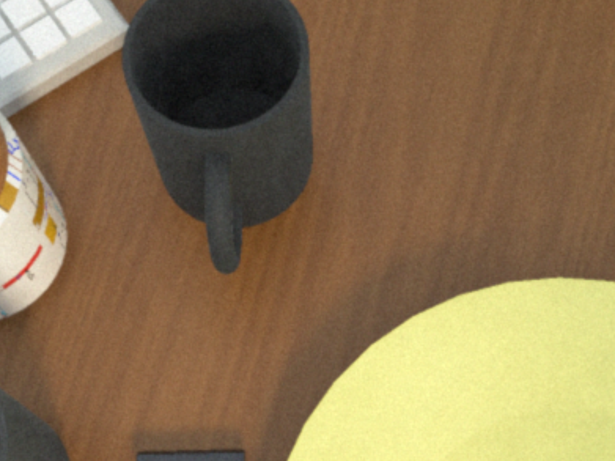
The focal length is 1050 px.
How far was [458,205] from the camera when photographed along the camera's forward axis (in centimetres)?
47.6

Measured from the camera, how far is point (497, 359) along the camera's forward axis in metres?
0.44

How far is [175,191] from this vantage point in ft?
1.50

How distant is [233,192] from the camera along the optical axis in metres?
0.44

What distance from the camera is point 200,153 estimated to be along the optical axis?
40.2 cm

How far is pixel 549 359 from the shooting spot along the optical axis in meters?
0.44

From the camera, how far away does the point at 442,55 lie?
503mm

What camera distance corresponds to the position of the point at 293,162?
0.44m
